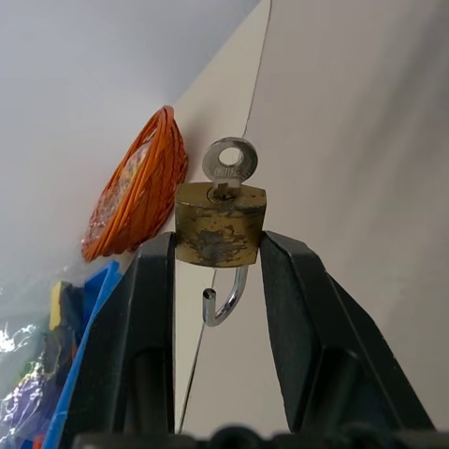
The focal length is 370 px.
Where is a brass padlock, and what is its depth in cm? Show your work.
Location: (221, 223)
Opposite edges: (208, 267), (234, 137)
Span in pixels = √((234 - 208)² + (267 - 137)²) = 133 px
Real span ≈ 3.6 cm
Depth = focal length × real span / span in pixels = 370 × 3.6 / 133 = 10.0 cm
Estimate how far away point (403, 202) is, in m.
0.189
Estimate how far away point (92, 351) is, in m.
0.063
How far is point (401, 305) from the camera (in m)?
0.164
